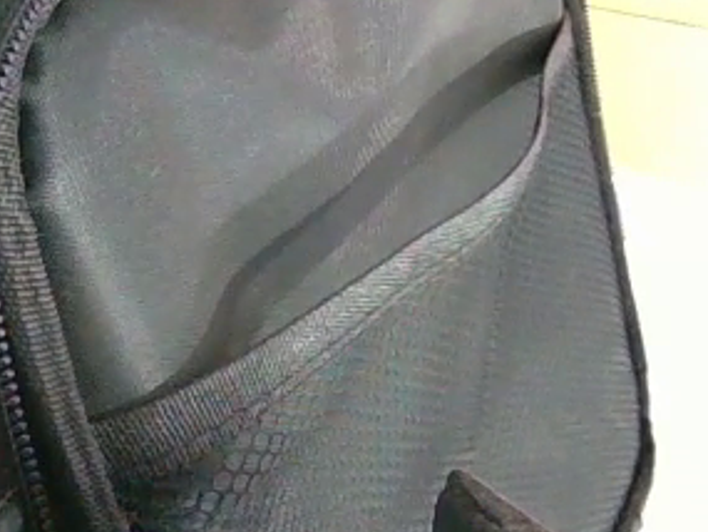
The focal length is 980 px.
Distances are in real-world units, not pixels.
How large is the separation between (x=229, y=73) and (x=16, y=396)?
72 millimetres

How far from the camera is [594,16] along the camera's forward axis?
43.6 centimetres

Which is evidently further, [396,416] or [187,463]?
[396,416]

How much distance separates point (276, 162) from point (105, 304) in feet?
0.17

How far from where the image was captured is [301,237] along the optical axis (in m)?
0.18

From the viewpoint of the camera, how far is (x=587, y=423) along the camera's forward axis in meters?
0.30

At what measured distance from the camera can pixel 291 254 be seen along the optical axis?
0.17m

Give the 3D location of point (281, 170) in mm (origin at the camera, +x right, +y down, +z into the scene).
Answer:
(-13, -17, 177)

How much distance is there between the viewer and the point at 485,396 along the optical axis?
24.4 cm

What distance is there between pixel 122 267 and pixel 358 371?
6.1cm

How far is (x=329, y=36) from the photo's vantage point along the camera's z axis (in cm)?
19.6

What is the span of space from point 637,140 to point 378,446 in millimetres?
297

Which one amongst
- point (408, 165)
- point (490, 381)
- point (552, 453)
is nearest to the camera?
point (408, 165)

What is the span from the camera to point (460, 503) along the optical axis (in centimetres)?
12.6

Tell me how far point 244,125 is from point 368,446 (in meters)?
0.07

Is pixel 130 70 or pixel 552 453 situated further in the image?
pixel 552 453

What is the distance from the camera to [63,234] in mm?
130

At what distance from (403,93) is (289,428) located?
0.09m

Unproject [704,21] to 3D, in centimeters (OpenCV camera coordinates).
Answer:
(14.0, -9.8, 41.7)

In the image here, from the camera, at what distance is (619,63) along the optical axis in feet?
1.44

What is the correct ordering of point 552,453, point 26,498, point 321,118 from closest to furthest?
point 26,498 → point 321,118 → point 552,453

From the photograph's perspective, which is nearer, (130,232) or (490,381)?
(130,232)

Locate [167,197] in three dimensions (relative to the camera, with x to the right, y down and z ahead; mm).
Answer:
(-29, -10, 151)
